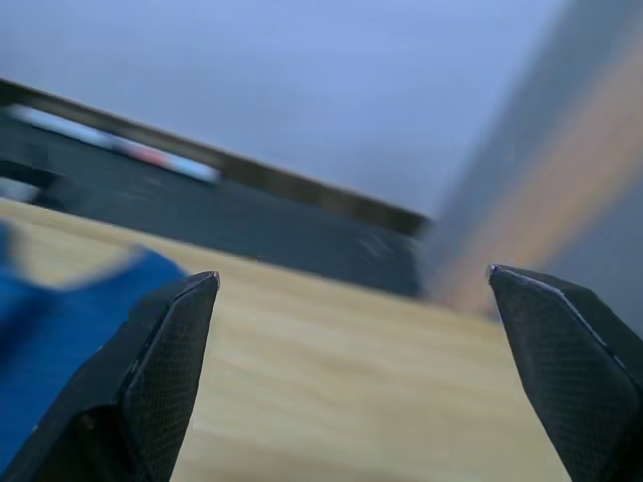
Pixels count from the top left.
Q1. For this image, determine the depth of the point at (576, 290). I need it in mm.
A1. 76 mm

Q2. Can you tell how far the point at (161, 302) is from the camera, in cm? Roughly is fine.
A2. 8 cm

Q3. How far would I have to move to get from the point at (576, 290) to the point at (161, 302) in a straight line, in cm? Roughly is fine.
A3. 8 cm

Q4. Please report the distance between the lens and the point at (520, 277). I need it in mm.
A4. 91 mm

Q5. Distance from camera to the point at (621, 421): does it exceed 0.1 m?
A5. nope

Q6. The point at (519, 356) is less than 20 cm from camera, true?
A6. yep

